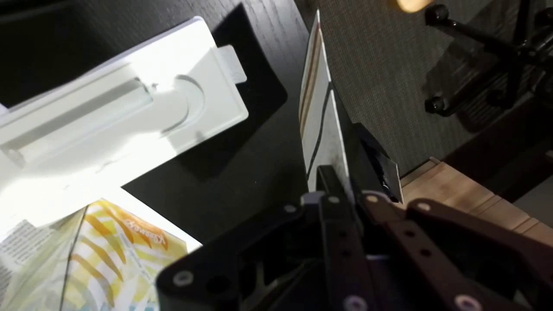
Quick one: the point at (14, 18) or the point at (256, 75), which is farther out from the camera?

the point at (256, 75)

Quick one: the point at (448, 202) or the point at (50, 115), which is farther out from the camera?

the point at (448, 202)

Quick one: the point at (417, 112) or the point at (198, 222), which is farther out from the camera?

the point at (417, 112)

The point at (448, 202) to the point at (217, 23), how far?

approx. 130.3 cm

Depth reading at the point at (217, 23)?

approx. 26.6 cm

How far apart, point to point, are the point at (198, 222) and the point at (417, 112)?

approx. 125.7 cm

